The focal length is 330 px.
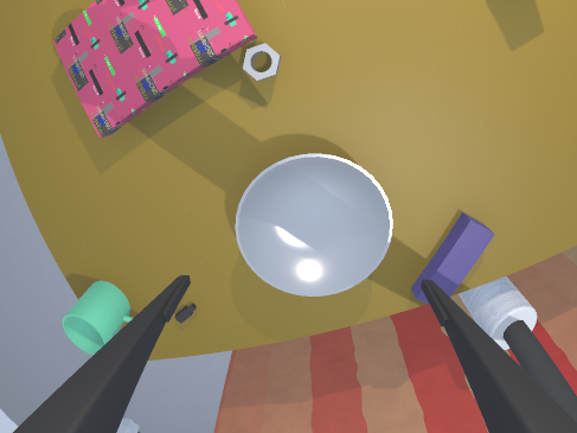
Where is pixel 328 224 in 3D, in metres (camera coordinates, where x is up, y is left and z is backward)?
(-0.009, -0.044, -0.357)

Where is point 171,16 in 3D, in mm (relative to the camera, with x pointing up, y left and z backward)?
(187, 115, -258)

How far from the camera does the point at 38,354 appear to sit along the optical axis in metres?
1.791

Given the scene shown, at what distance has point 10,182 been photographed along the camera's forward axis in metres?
1.266

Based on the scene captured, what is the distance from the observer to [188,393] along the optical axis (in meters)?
1.748

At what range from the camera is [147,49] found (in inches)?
10.67

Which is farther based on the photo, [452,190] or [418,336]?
[418,336]

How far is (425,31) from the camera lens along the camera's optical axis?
27.3 centimetres

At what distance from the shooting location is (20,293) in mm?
1559

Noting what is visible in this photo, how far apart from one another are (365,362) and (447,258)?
50.7 centimetres

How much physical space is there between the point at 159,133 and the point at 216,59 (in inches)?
3.98

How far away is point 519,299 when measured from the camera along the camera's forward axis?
39.8 centimetres

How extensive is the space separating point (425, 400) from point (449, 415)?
6.7 centimetres

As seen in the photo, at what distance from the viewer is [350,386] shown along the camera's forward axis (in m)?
0.693

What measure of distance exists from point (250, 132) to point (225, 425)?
706 millimetres
